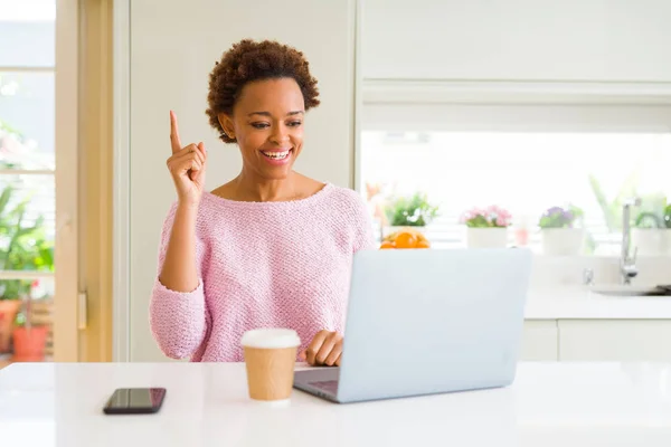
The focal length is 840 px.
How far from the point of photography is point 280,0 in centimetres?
285

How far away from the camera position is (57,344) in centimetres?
306

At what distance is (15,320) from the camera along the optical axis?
3.14m

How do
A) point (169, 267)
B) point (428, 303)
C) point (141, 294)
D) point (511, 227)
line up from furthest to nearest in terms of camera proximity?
1. point (511, 227)
2. point (141, 294)
3. point (169, 267)
4. point (428, 303)

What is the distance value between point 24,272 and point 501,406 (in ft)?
7.70

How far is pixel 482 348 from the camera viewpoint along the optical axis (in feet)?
4.36

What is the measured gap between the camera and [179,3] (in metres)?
2.82

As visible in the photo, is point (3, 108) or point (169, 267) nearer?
point (169, 267)

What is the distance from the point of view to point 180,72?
9.30 ft

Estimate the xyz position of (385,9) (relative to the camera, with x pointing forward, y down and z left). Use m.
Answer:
(3.10, -0.79, -0.18)

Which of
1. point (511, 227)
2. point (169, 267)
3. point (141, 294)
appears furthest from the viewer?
point (511, 227)

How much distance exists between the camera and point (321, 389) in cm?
128

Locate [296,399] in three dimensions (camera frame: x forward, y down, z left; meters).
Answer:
(1.26, 0.26, 0.06)

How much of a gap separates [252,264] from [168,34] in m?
1.24

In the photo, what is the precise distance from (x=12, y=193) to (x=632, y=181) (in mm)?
2566

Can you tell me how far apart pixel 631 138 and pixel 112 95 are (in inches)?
86.7

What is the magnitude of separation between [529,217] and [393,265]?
2.56 meters

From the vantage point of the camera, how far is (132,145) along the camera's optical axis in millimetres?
2824

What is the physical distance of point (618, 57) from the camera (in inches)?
125

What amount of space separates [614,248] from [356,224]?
80.6 inches

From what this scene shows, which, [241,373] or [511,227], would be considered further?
[511,227]

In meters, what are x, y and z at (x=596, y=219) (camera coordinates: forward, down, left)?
(3.69, -0.02, -1.14)

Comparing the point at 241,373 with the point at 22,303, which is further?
the point at 22,303
